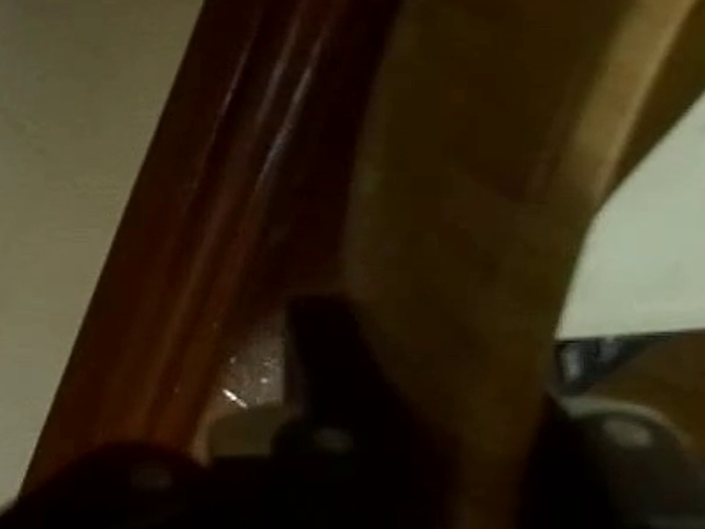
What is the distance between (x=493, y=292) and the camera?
0.14 meters

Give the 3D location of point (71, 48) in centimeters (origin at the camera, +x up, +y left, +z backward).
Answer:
(8.6, 11.2, -50.1)

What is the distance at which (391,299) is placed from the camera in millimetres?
150

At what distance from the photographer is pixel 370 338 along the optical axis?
0.15 metres

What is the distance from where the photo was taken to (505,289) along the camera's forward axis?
5.34 inches

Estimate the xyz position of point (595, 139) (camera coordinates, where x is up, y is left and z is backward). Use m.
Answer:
(0.012, -0.023, -0.130)

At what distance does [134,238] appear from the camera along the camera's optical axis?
0.27 metres

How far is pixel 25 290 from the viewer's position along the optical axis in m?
0.50

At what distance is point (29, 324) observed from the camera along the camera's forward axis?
1.616 ft

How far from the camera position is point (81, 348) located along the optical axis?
286 millimetres

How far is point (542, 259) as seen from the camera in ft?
0.44

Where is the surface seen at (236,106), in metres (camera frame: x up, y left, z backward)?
(0.032, 0.023, -0.256)
